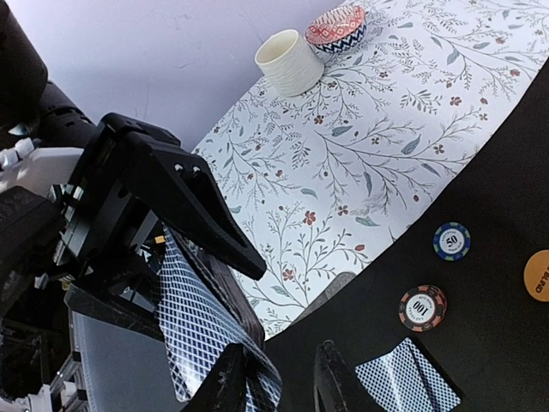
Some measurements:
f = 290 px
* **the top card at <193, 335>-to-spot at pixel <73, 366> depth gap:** 46.1 centimeters
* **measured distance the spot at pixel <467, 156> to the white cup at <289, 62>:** 30.3 centimeters
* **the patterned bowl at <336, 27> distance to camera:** 43.3 centimeters
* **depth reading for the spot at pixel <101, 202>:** 11.7 centimeters
